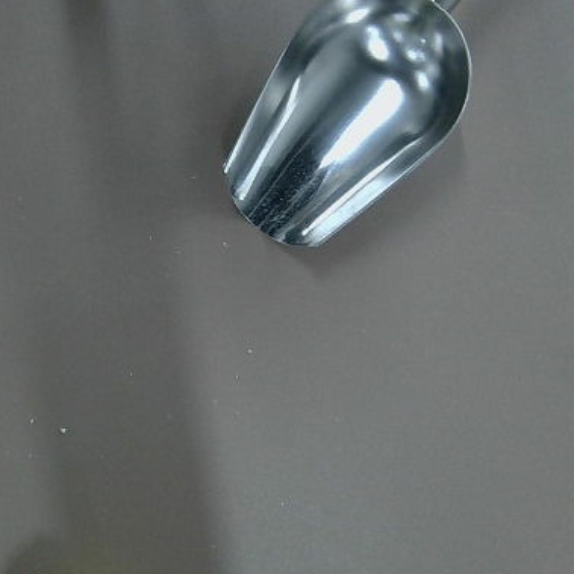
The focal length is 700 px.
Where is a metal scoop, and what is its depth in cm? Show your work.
Pixel: (364, 94)
Edge pixels: (333, 0), (466, 96)
Apparent size = √((466 - 333)² + (96 - 0)²) = 164 px
Actual size ≈ 8.6 cm
Depth = focal length · actual size / apparent size = 700 · 8.6 / 164 = 36.7 cm
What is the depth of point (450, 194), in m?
0.391
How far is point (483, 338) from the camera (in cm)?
38.4
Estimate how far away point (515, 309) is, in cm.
38.4
